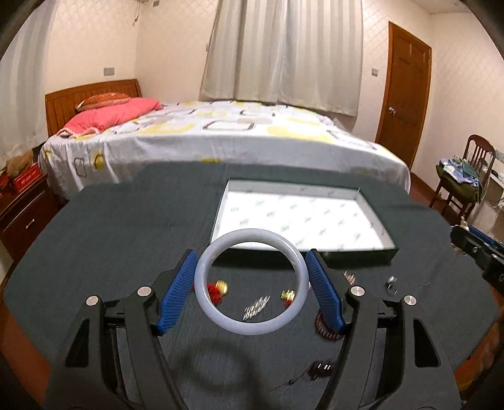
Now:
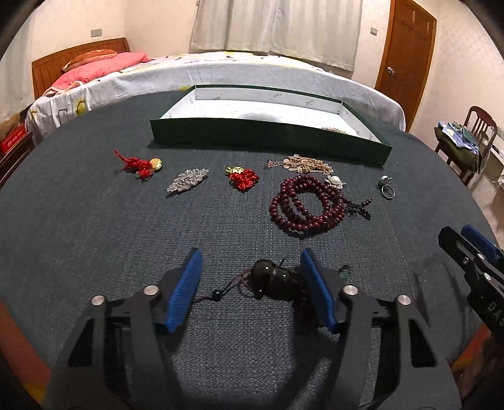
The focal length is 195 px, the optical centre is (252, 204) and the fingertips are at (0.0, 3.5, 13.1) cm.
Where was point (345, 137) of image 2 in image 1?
[365, 251]
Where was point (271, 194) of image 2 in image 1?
[314, 311]
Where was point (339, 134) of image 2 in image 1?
[361, 251]
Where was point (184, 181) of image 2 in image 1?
[254, 310]
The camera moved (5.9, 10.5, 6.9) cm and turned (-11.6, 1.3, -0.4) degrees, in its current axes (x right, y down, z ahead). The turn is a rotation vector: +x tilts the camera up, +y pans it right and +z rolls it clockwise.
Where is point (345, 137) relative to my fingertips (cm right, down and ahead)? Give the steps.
In image 1: (365, 251)
Lens distortion: too large to triangulate
Depth by eye ≈ 21.3 cm
Right of the camera ≈ 11.6 cm
Down from the camera ≈ -8.3 cm
Offset = (right, down, depth) − fingertips = (11.6, -8.3, 21.3) − (0.0, 3.5, 13.1) = (11.6, -11.8, 8.2) cm
Between the fingers? no
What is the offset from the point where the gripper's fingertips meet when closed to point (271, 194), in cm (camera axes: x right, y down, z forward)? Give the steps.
In image 1: (314, 311)
Lens distortion: too large to triangulate
Depth by eye ≈ 17.6 cm
Right of the camera = (x − centre x) × depth ÷ focal length = (271 − 252) × 17.6 ÷ 195 = 1.7 cm
Down from the camera = (y − centre y) × depth ÷ focal length = (194 − 204) × 17.6 ÷ 195 = -0.9 cm
Offset = (right, down, depth) − fingertips = (1.7, -0.9, 17.6) − (0.0, 3.5, 13.1) = (1.7, -4.4, 4.5) cm
Between the fingers? no
